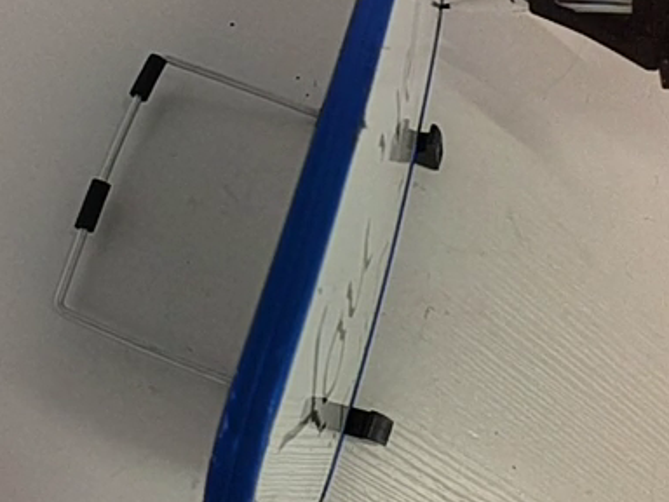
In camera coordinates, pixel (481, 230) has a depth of 33.5 cm.
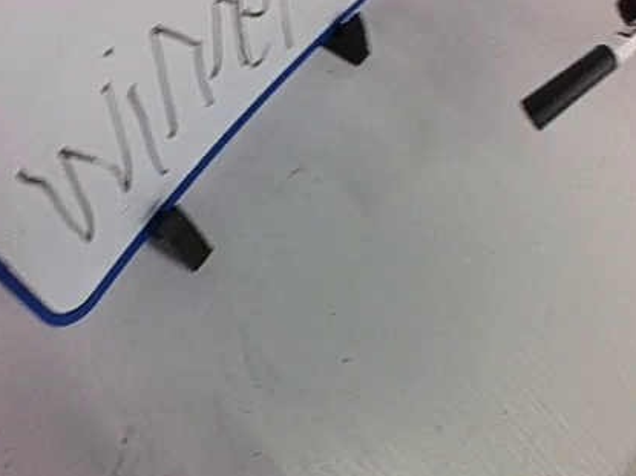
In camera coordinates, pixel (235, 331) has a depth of 22.3 cm.
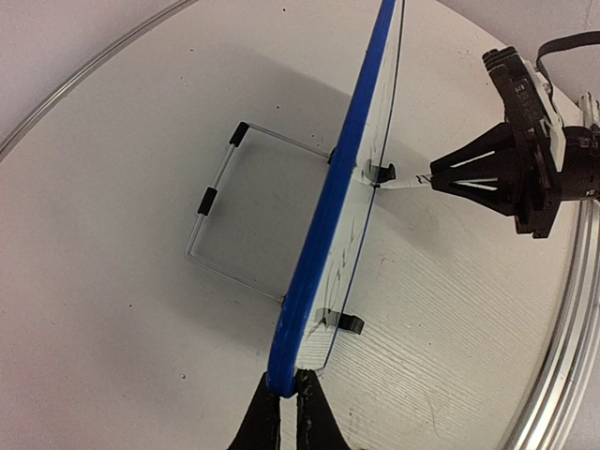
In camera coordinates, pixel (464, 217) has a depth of 32.9 cm.
